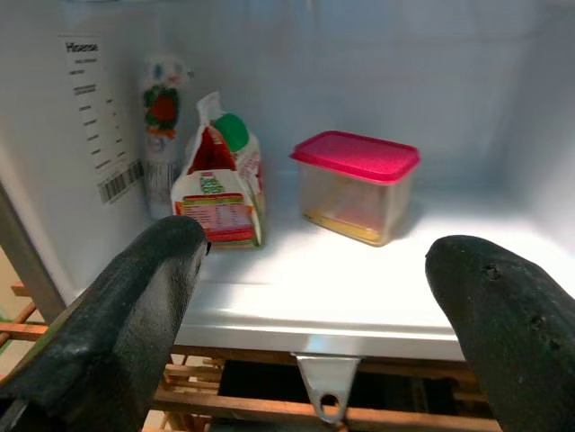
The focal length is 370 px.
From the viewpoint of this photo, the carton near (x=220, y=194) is 278 mm away.
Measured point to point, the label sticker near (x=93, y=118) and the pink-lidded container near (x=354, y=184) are 196 mm apart.
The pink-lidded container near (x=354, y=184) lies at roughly 276 mm from the camera.
